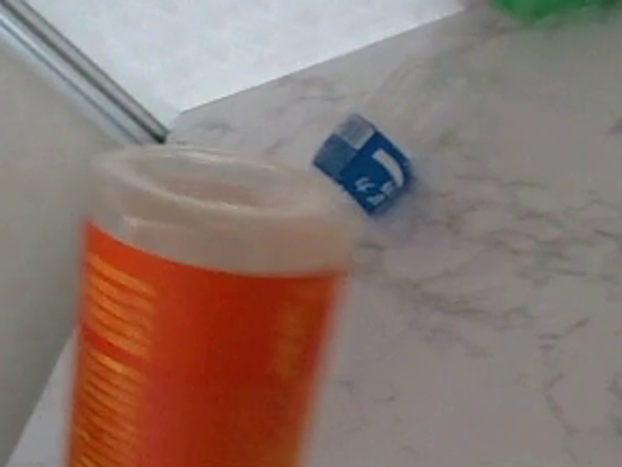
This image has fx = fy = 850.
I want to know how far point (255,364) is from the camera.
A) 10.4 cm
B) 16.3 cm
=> B
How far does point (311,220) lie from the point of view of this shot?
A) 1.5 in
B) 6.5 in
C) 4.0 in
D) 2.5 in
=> B
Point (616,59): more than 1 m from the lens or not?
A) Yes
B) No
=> B
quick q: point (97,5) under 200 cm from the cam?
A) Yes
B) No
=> A
